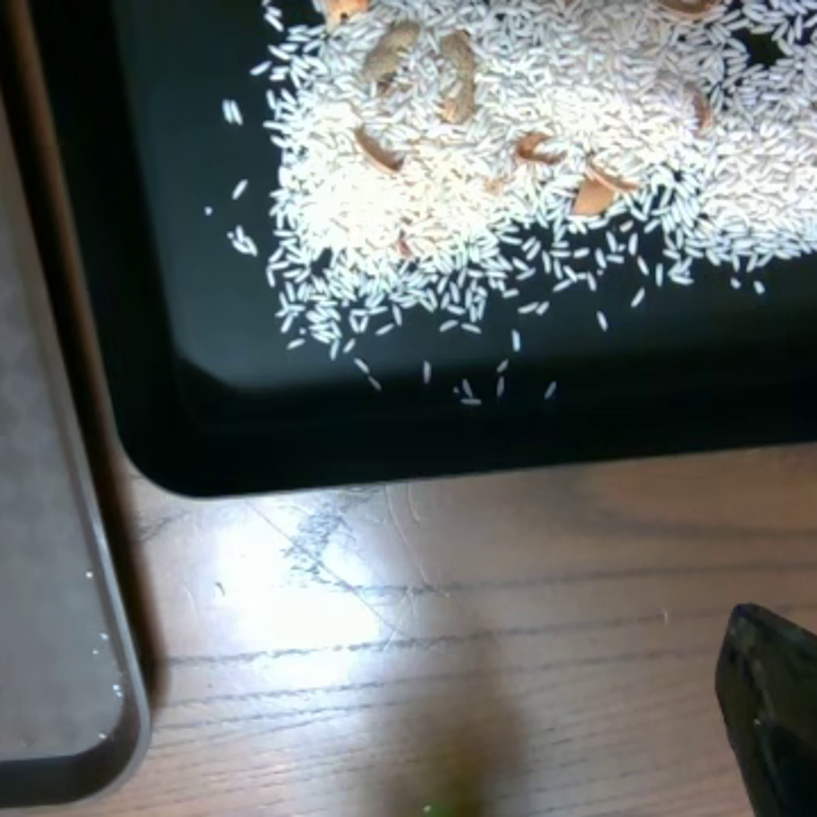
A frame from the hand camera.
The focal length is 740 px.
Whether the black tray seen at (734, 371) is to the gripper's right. yes
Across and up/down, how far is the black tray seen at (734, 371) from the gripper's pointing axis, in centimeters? right: 13.1, down: 2.0
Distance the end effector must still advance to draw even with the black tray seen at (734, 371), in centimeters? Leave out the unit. 15.7
